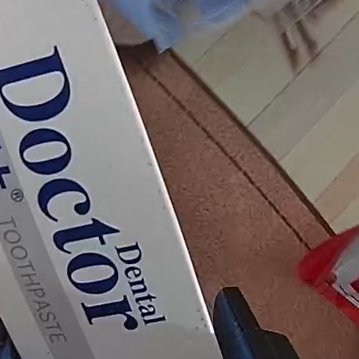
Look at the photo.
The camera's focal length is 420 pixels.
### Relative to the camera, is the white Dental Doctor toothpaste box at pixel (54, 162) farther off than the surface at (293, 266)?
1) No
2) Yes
1) No

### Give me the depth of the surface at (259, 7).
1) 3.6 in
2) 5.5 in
2) 5.5 in

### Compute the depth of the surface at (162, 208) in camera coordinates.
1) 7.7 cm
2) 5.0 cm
1) 7.7 cm

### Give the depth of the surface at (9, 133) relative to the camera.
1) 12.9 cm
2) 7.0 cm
2) 7.0 cm

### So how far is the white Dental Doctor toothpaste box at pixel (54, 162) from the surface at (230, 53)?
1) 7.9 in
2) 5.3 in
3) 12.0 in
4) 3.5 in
4) 3.5 in

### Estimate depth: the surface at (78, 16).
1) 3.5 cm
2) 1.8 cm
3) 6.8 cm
3) 6.8 cm

